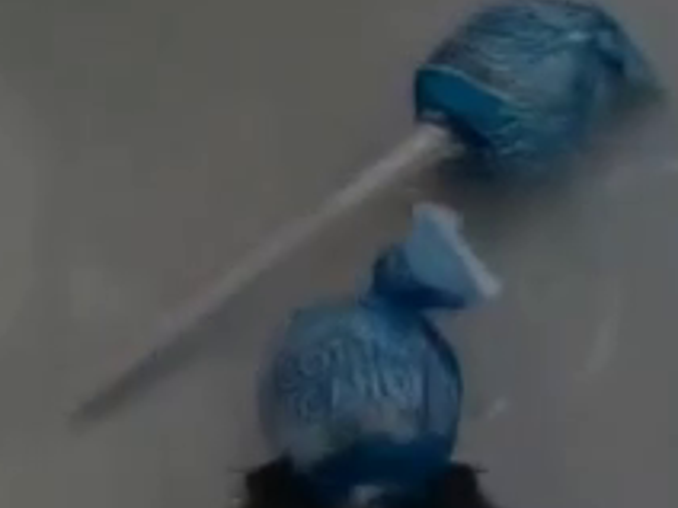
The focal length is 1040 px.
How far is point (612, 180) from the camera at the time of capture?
4.20 inches

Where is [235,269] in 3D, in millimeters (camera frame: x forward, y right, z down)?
(97, -10, 2)

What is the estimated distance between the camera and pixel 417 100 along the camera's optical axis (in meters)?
0.109

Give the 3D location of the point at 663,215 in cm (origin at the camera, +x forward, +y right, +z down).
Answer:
(10.4, 3.1, -0.4)

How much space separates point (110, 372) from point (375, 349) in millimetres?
24

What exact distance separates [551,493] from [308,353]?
0.081 feet

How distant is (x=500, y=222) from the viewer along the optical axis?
105mm

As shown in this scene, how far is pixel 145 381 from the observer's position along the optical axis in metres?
0.091

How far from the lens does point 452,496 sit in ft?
0.299

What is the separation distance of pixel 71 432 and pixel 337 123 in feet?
0.135

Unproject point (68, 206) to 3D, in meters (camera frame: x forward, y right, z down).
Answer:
(0.099, -0.026, -0.005)

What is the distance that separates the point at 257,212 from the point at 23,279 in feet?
0.075

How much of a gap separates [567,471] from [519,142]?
1.34 inches

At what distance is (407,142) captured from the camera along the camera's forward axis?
107 millimetres

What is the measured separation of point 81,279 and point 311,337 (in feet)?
0.072

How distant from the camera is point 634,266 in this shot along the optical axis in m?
0.101

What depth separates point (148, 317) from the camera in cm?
9.4

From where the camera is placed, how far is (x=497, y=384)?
9.6 centimetres
